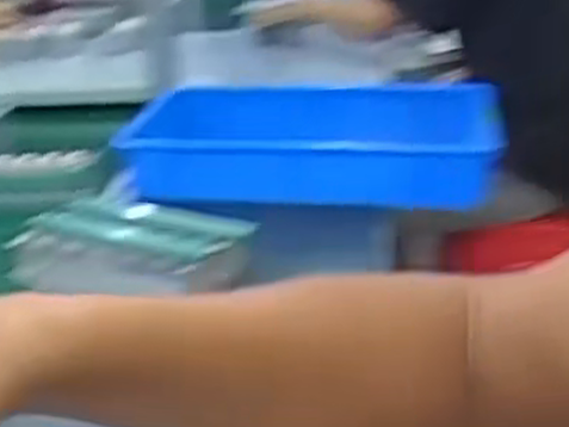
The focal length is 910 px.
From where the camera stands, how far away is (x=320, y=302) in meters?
0.36

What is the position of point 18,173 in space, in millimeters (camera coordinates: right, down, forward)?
(-345, -53, 1145)

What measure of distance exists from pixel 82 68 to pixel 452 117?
0.85 m

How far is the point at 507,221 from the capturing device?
166.9 cm

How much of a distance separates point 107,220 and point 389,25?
937mm

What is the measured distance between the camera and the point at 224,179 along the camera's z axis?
1.06 metres

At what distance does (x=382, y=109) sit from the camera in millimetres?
1275

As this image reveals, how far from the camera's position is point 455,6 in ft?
5.26

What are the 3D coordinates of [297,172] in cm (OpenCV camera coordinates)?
(1.3, -4.6, 103.9)

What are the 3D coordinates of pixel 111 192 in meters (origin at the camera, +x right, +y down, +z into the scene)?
(-0.228, -0.028, 1.184)

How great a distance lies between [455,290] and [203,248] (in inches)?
18.83

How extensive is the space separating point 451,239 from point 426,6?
403 millimetres

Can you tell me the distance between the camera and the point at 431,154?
3.353ft

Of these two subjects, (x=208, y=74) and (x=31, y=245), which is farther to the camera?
(x=208, y=74)

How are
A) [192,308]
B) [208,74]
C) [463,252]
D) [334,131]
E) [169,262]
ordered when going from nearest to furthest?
1. [192,308]
2. [169,262]
3. [334,131]
4. [463,252]
5. [208,74]

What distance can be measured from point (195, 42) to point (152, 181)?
88.1 centimetres

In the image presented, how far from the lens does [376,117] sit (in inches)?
50.37

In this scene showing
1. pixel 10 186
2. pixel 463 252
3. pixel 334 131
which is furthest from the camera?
pixel 463 252

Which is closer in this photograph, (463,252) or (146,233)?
(146,233)

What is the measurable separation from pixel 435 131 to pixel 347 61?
2.392ft

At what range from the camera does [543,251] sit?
66.78 inches

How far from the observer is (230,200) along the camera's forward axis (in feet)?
3.57

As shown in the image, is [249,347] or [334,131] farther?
[334,131]
